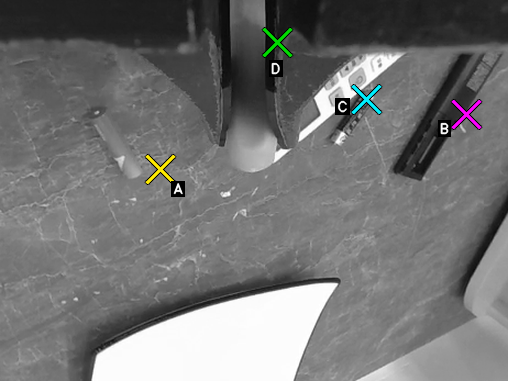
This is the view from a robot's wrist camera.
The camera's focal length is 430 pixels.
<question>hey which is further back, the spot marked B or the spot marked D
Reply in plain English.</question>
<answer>Of the two, the spot marked B and the spot marked D, the farther is the spot marked B.</answer>
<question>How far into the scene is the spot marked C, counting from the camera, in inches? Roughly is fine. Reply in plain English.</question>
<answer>The depth of the spot marked C is 12 inches.</answer>
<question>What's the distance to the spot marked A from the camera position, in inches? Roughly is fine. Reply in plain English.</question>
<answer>From the viewpoint of this photo, the spot marked A is 10 inches away.</answer>
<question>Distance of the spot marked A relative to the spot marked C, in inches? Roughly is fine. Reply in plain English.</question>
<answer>The estimated distance from the spot marked A to the spot marked C is 6 inches.</answer>
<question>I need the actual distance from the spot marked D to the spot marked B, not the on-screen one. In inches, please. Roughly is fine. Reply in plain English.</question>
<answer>The segment joining the spot marked D and the spot marked B has a length of 15 inches.</answer>
